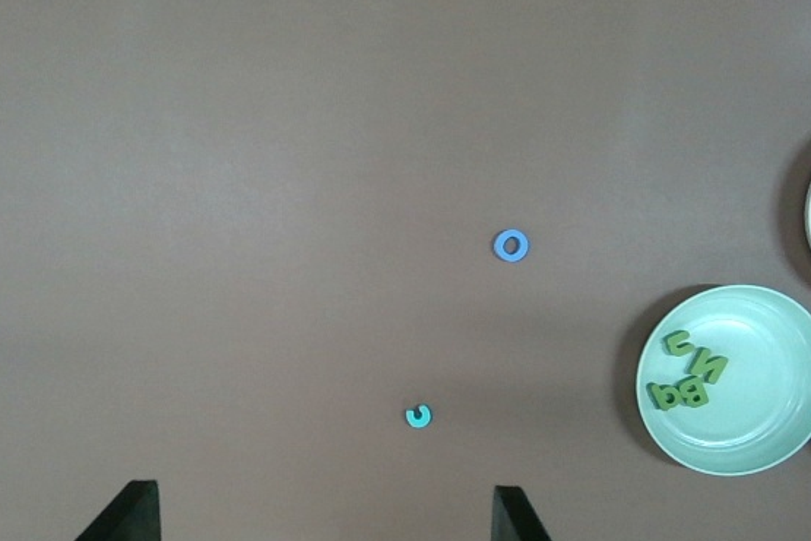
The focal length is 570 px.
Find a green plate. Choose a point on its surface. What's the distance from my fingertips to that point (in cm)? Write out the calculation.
Where the fingertips would meet: at (327, 513), depth ≈ 16.4 cm
Green plate: at (748, 410), depth ≈ 59.2 cm
Forward = object depth - fingertip depth = 59.2 - 16.4 = 42.8 cm
Right of the fingertips ≈ 41.8 cm
Down from the fingertips ≈ 5.5 cm
Total distance = √(forward² + right² + down²) = √(42.8² + 41.8² + 5.5²) = 60.1 cm
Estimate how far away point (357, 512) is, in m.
0.62
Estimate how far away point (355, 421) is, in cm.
60.8
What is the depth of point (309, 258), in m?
0.59
